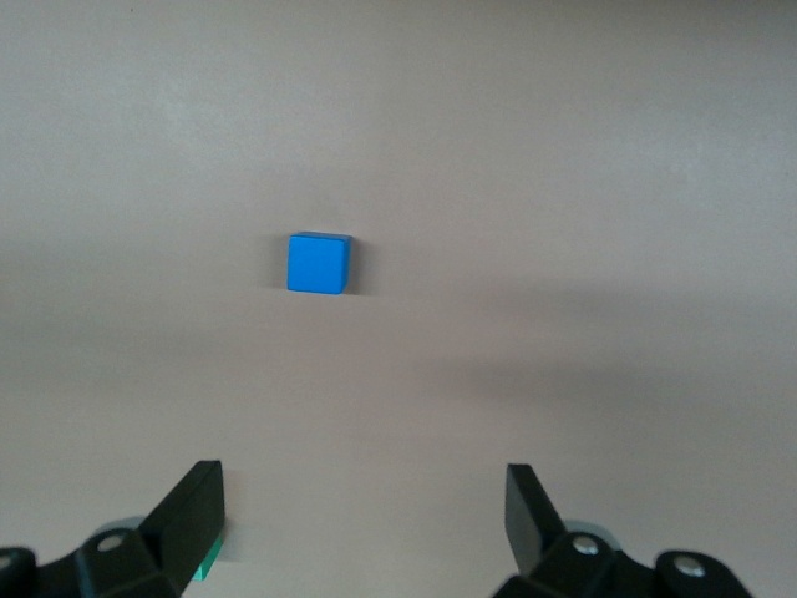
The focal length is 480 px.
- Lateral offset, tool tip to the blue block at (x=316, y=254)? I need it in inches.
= left: 2.4
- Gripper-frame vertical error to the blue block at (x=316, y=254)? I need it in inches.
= up: 2.7
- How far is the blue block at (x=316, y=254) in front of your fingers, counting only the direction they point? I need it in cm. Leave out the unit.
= 27.0
